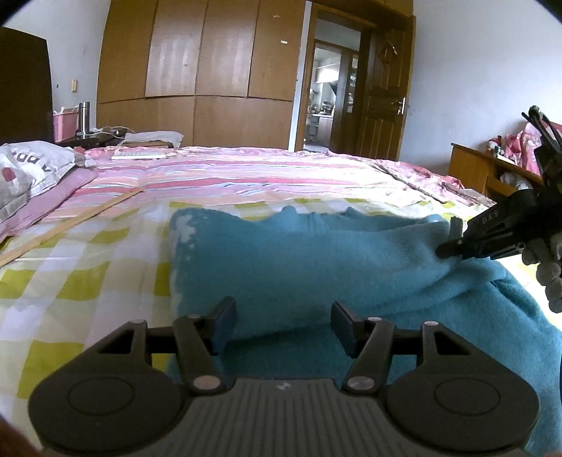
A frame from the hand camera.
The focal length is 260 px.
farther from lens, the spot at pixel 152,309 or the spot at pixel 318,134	The spot at pixel 318,134.
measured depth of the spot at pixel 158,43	1.40m.
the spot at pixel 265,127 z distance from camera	2.06m.
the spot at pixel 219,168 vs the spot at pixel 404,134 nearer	The spot at pixel 219,168.
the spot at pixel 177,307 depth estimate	0.16m.
